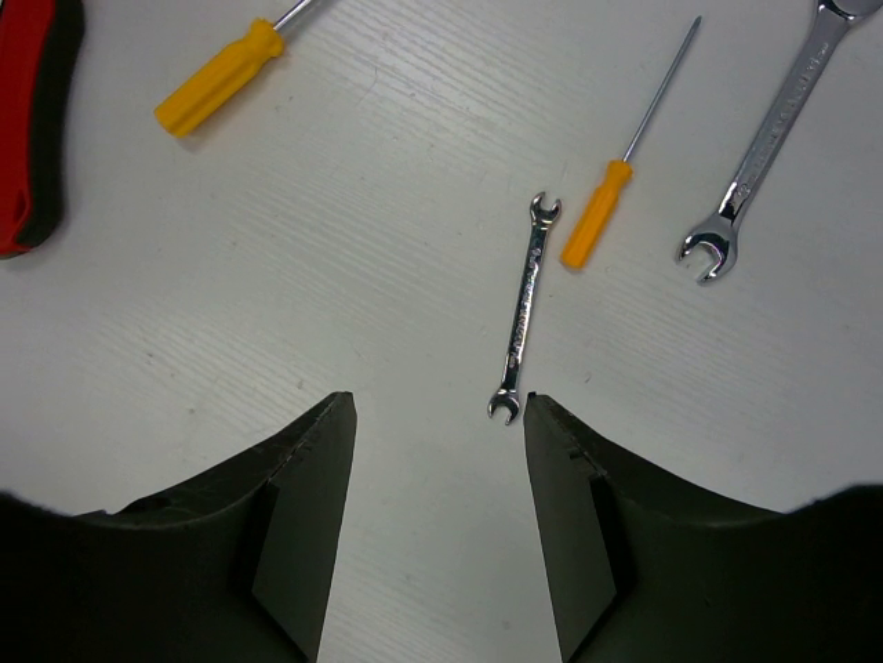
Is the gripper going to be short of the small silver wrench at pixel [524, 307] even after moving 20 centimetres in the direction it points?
nope
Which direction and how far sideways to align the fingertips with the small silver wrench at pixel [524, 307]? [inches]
Around 1.6 inches right.
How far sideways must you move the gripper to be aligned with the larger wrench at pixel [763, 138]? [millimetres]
141 millimetres right, more or less.
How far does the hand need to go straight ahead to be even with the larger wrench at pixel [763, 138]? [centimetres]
The larger wrench at pixel [763, 138]: 13.4 centimetres.
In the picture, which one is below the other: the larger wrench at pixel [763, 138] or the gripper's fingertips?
The gripper's fingertips appear below the larger wrench at pixel [763, 138] in the picture.
